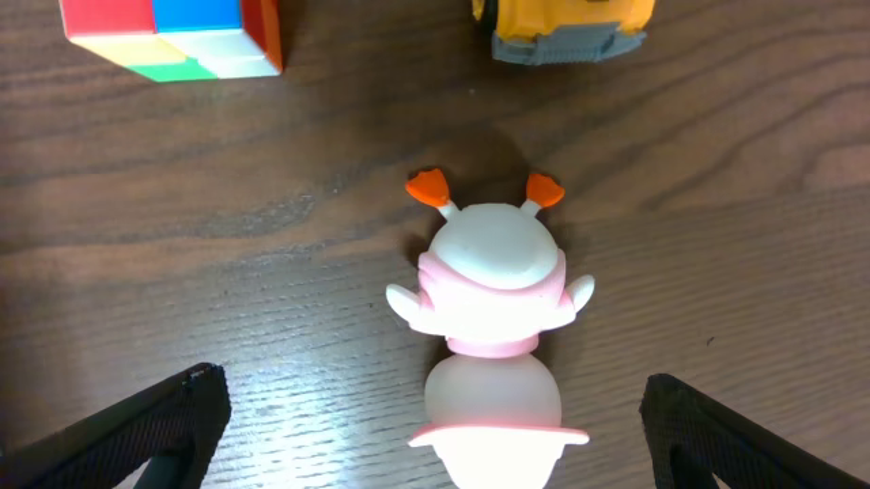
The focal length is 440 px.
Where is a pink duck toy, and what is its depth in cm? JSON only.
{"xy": [494, 298], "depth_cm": 14.7}
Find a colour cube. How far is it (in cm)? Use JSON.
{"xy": [177, 40], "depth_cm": 13.1}
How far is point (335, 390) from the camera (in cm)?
19.3
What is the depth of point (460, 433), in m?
0.141
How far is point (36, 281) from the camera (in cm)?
17.8
